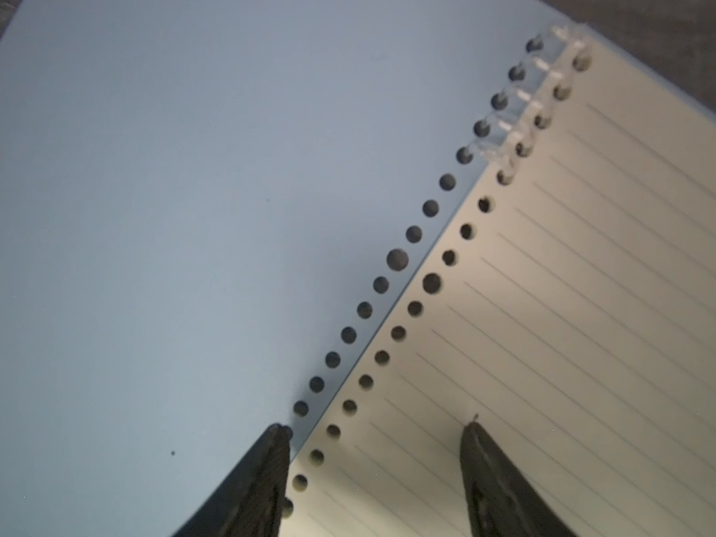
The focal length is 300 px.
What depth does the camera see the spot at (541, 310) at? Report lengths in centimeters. ~9.3 cm
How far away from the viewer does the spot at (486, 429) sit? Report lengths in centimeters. ~9.5 cm
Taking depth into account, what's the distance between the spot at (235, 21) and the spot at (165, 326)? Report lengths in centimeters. ~10.5 cm
